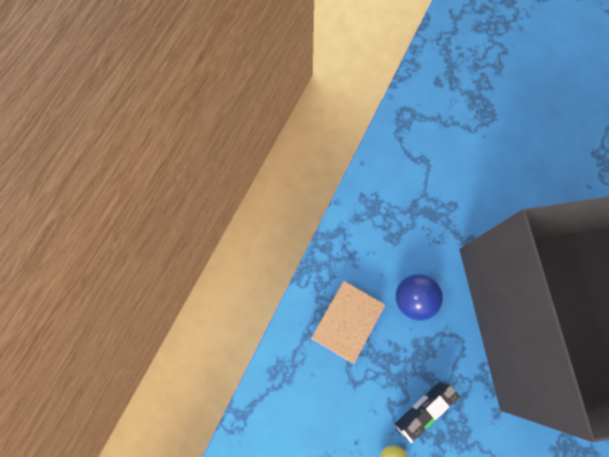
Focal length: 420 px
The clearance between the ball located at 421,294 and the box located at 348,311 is 0.7 in.
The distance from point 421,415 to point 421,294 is 6.1 in.
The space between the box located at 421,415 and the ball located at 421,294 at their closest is 3.5 in.
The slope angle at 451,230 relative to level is 0°.
